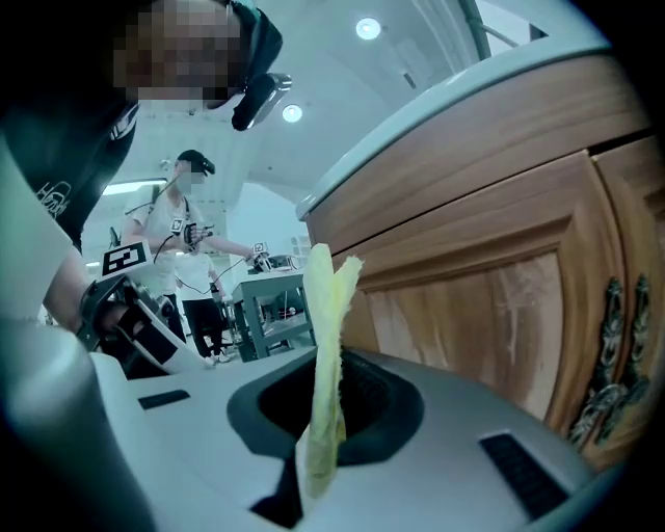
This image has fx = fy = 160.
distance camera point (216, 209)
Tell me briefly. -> About 111.2 inches from the camera.
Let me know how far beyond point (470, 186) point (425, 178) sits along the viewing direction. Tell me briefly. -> Depth difference is 0.9 inches.
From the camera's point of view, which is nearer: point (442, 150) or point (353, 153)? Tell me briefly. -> Point (442, 150) is closer to the camera.
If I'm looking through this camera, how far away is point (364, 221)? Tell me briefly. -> Point (364, 221) sits about 5.8 inches away.
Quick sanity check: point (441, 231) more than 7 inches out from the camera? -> No.
